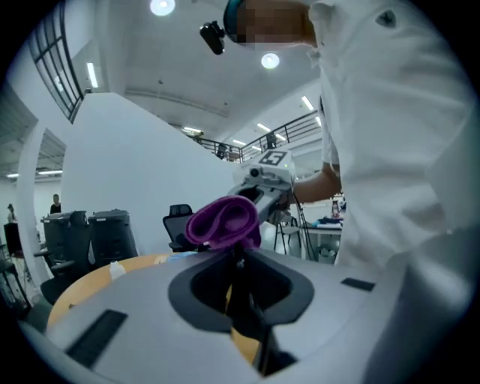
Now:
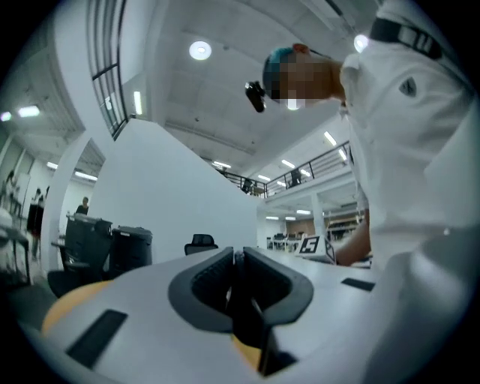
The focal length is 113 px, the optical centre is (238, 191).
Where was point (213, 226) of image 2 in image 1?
[190, 194]
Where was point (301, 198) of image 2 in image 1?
hidden
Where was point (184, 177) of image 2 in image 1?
[152, 147]
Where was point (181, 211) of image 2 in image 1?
[153, 185]
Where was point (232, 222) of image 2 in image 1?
[208, 189]
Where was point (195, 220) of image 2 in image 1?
[170, 191]
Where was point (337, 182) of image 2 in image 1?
[311, 147]
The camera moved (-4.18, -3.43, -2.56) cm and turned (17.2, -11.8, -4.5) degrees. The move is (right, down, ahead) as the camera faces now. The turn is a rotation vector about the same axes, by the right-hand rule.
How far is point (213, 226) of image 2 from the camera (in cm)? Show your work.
In image 1: (190, 194)
Lens distortion: small
Corrected for the turn = (190, 194) rotated by (-17.2, 11.8, 4.5) degrees = (213, 225)
Shift in y = 225 - 226 = -1 px, too small to triangulate
Depth ≈ 239.5 cm
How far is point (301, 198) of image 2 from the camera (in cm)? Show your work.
In image 1: hidden, so can't triangulate
Depth ≈ 399.6 cm
